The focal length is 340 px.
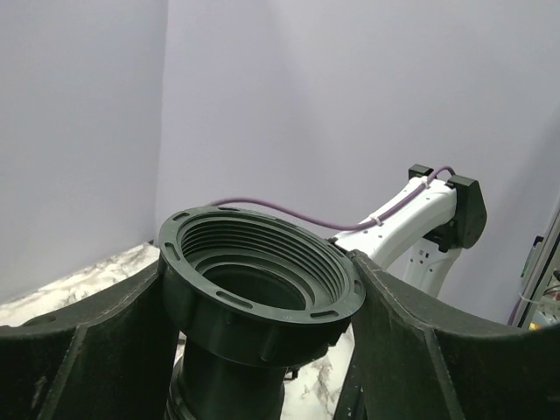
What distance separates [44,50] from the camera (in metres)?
0.67

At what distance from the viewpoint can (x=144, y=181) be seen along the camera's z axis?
1.03m

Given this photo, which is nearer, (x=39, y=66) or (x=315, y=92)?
(x=39, y=66)

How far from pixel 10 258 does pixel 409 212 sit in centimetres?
79.7

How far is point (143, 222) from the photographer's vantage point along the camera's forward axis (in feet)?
3.55

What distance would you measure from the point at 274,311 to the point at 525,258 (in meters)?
0.88

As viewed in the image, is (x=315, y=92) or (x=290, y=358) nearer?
(x=290, y=358)

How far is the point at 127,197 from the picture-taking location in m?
0.98

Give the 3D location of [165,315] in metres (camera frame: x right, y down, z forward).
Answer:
(-0.027, 0.024, 0.080)

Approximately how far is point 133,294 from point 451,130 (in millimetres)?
805

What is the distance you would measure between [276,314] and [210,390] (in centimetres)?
4.4

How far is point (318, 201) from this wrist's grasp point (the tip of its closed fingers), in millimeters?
768

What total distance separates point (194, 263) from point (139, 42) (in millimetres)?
944

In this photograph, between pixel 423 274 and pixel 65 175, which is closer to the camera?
pixel 423 274

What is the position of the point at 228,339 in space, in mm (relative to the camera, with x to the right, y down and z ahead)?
(-14, 33, 90)

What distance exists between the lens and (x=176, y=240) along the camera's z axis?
0.350 ft

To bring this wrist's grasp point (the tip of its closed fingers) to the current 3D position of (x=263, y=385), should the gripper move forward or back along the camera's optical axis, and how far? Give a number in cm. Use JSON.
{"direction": "back", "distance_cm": 3.8}

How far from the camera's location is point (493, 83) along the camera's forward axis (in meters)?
0.70

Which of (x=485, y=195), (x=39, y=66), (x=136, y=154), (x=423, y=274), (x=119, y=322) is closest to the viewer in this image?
(x=119, y=322)

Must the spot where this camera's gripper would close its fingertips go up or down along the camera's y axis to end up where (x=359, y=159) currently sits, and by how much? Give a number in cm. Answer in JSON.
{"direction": "up", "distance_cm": 15.3}

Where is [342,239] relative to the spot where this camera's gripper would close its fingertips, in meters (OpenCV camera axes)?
(0.079, 0.012, 0.266)

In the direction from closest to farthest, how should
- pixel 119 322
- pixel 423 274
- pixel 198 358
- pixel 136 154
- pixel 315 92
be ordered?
pixel 119 322, pixel 198 358, pixel 423 274, pixel 315 92, pixel 136 154

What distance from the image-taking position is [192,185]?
3.428 feet

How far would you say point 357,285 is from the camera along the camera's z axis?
11.2 cm

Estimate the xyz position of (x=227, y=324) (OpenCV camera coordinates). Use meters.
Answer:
(-0.014, 0.029, 0.089)

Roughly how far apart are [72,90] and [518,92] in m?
0.94

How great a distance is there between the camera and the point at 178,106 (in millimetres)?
989
